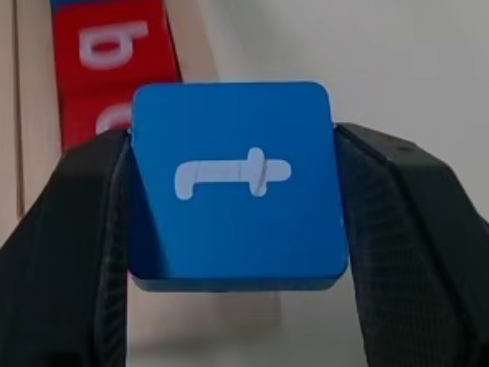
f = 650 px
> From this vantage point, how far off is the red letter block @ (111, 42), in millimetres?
Close to 178 mm.
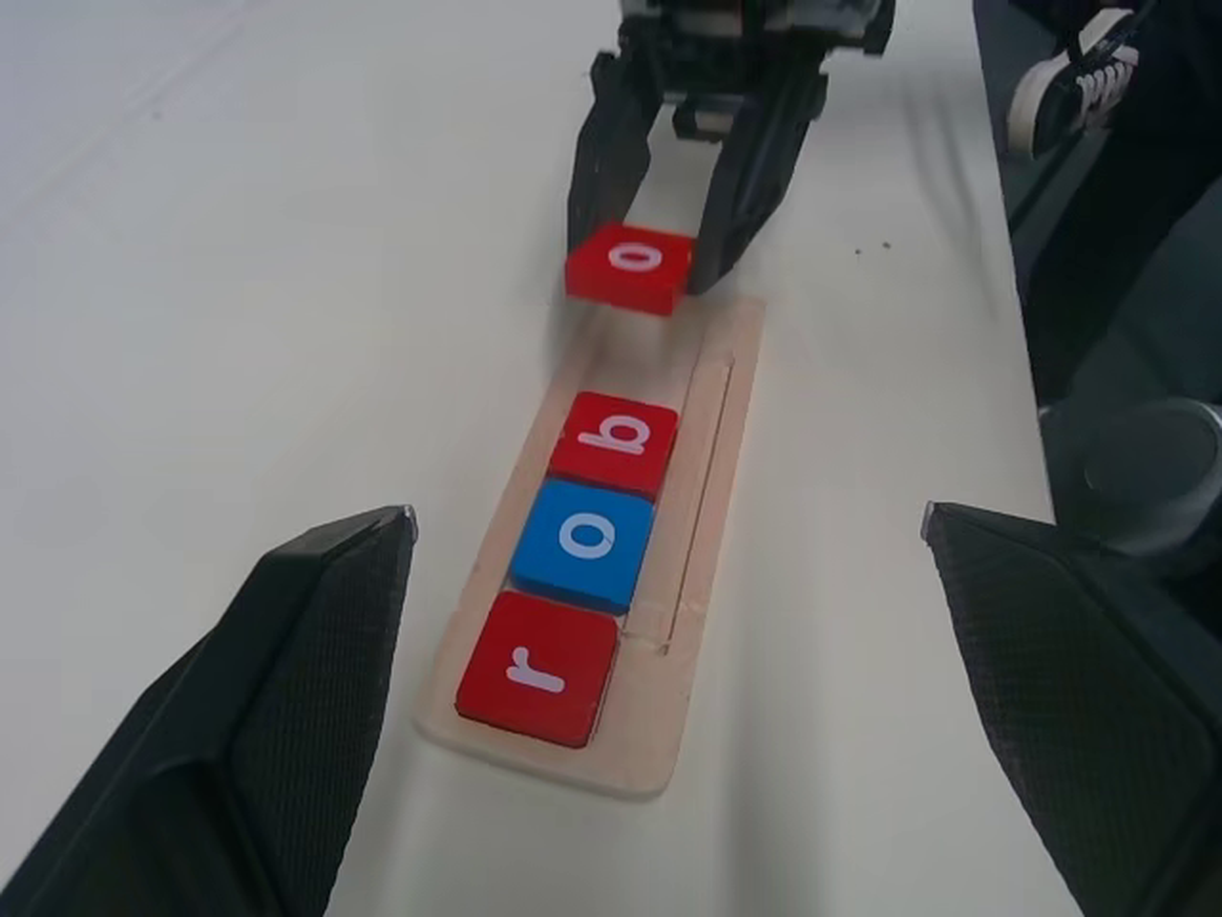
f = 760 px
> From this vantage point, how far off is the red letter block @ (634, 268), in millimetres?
Close to 195 mm.
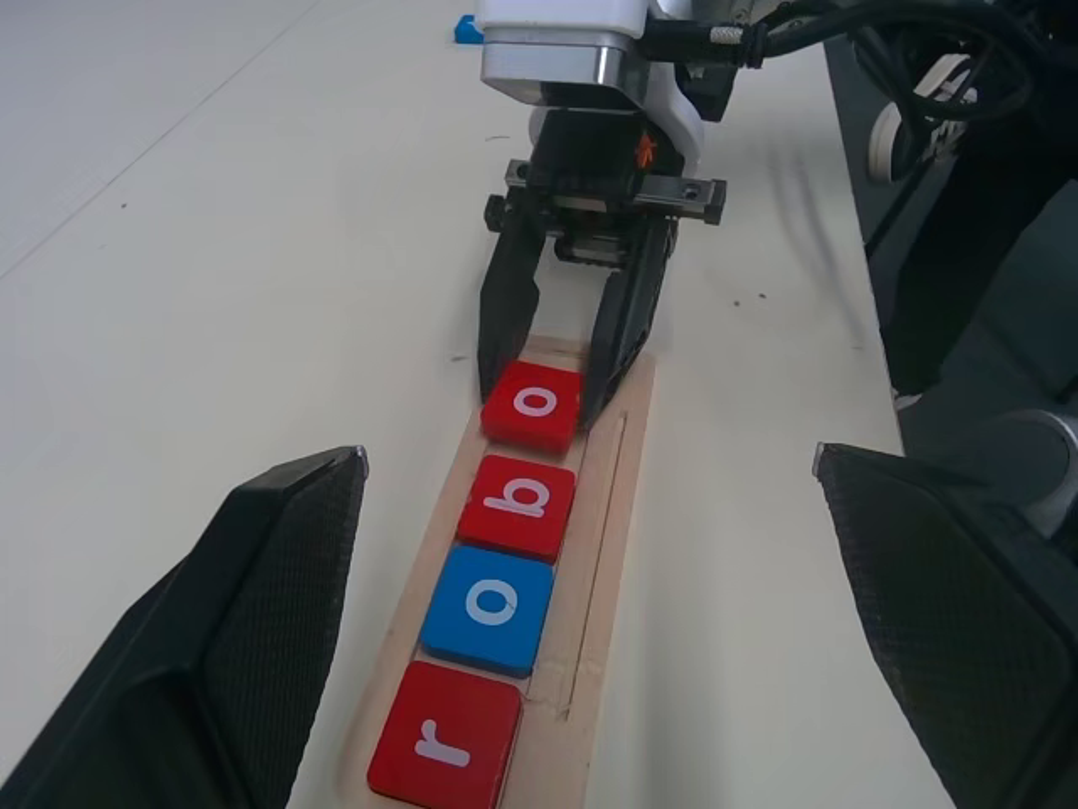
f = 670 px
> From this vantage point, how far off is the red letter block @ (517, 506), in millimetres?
Close to 201 mm.
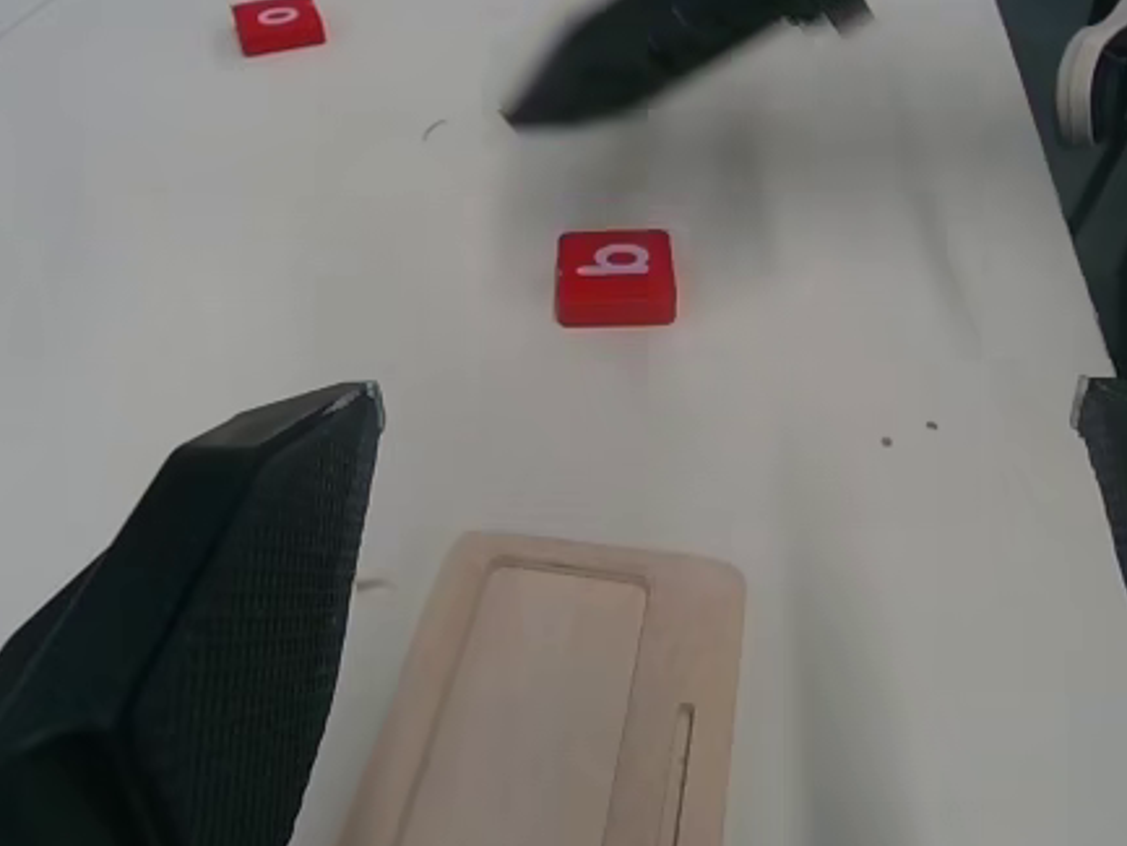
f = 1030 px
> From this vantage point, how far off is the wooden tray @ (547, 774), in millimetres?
Close to 171 mm.
